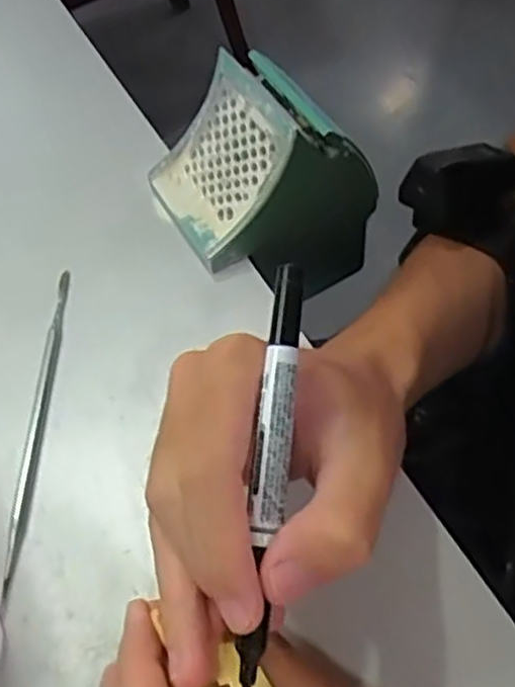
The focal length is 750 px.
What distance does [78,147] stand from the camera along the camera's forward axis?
750 millimetres

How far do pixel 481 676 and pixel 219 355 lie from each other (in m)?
0.162

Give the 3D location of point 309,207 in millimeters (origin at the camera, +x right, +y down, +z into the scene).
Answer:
(28, -74, 404)

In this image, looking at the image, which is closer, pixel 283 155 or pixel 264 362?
pixel 264 362

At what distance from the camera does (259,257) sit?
1.336 feet

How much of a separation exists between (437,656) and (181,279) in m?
0.219

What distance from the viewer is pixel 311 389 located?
259 mm

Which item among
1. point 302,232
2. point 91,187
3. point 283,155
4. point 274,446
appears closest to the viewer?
point 274,446

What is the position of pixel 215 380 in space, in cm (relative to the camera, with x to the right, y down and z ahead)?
(-1.3, 1.1, 24.0)

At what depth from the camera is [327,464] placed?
24.3 centimetres

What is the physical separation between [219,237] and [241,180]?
0.107 ft

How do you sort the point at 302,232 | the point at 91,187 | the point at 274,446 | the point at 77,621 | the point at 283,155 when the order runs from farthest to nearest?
1. the point at 91,187
2. the point at 302,232
3. the point at 283,155
4. the point at 77,621
5. the point at 274,446

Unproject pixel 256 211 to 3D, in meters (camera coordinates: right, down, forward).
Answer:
(-0.001, -0.068, 0.381)

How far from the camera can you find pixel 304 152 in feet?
1.206

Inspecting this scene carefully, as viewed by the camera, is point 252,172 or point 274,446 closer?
point 274,446

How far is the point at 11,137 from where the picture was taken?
65.8 centimetres

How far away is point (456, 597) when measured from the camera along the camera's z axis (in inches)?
12.13

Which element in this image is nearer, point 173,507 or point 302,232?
point 173,507

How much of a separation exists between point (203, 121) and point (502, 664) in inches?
11.53

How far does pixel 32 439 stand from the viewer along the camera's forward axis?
36.1cm

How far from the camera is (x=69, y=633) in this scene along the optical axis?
0.313 metres

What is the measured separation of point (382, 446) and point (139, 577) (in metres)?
0.125

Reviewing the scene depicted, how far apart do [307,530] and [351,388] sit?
0.198 feet
